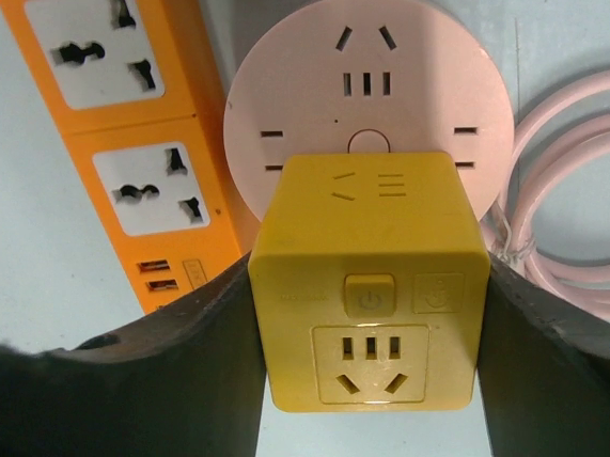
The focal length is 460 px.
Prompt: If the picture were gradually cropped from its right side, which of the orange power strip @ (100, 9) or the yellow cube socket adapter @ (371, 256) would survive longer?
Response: the orange power strip

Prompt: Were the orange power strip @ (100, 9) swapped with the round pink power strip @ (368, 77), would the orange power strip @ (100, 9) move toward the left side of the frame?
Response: no

